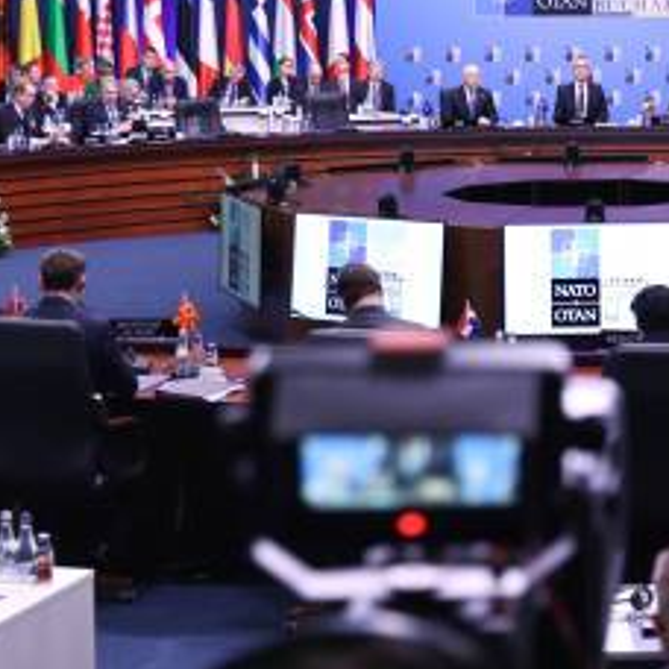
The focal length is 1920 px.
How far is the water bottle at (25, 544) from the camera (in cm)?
525.4
